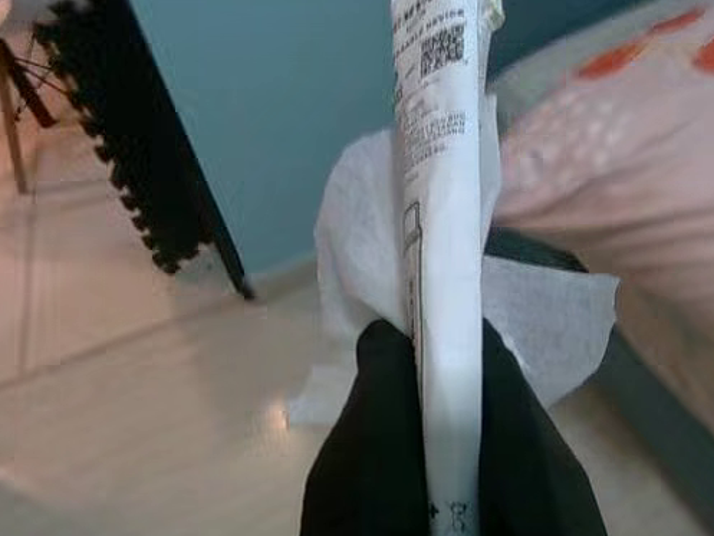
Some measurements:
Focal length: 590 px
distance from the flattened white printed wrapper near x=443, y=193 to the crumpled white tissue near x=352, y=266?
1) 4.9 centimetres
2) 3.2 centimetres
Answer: 2)
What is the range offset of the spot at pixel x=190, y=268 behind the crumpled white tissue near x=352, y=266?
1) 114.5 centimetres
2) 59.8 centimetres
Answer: 1)
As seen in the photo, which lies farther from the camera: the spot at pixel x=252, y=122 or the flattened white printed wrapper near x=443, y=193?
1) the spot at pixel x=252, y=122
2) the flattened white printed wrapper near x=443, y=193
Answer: 1)
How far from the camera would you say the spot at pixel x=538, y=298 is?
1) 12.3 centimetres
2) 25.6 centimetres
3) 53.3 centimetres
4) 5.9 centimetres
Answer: 1)
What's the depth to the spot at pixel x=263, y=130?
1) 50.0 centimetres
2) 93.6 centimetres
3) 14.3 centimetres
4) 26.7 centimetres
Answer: 2)
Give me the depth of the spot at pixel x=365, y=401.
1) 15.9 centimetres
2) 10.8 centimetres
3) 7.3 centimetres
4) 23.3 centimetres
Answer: 3)
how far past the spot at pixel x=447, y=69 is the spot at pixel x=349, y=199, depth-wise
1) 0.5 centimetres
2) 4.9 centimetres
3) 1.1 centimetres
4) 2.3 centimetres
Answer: 4)
